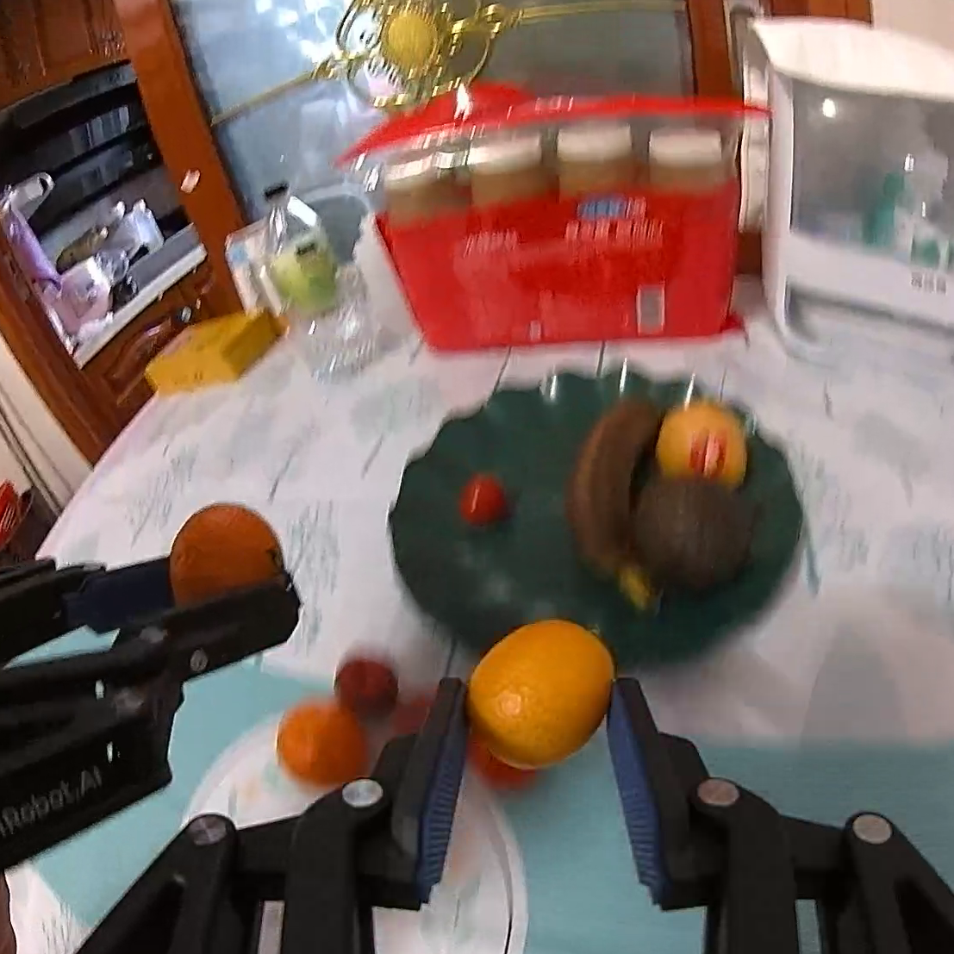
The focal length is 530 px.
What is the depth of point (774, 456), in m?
0.292
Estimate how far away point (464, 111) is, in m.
0.297
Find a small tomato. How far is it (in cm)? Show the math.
Location: (482, 499)
Edge pixels: (483, 474), (483, 527)
Span in pixels = 527 - 474 = 53 px
Actual span ~ 3.2 cm
Depth = focal length * actual span / span in pixels = 530 * 3.2 / 53 = 32.0 cm
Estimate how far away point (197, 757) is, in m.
0.253
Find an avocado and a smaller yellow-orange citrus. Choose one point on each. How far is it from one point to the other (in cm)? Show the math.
Avocado: pixel (695, 523), depth ~ 23.4 cm
Smaller yellow-orange citrus: pixel (540, 691), depth ~ 10.6 cm
Difference in the image plane ~ 8.3 cm
Depth difference = 23.4 - 10.6 = 12.8 cm
Straight-line distance = sqrt(difference in the image plane**2 + depth difference**2) = sqrt(8.3**2 + 12.8**2) = 15.3 cm
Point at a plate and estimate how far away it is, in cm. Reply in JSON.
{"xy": [441, 532], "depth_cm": 31.4}
